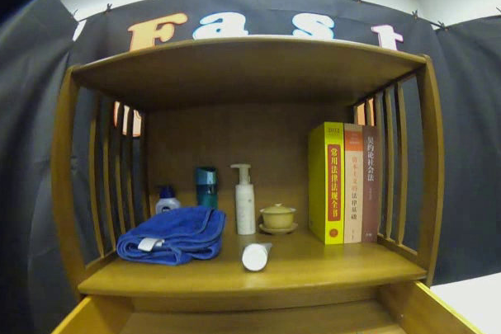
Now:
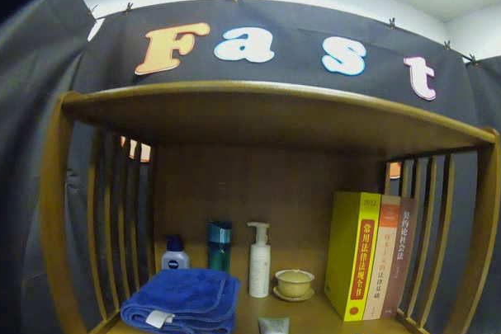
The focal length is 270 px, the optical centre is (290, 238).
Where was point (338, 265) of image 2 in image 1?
[316, 194]
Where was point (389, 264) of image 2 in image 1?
[361, 185]
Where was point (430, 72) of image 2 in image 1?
[399, 38]
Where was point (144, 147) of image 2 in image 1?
[136, 112]
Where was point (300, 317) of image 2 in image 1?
[283, 244]
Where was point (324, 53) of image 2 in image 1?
[294, 27]
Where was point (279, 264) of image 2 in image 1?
[263, 202]
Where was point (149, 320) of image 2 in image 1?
[141, 245]
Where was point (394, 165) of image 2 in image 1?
[359, 106]
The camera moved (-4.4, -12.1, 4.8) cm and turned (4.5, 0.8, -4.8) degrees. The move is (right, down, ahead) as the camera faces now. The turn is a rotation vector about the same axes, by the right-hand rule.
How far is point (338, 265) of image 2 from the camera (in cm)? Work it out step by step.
Same point in image 1: (316, 194)
Lens distortion: too large to triangulate
Depth by eye ~ 55.6 cm
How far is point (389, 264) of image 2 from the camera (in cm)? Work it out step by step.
Same point in image 1: (361, 185)
Lens distortion: too large to triangulate
Depth by eye ~ 48.7 cm
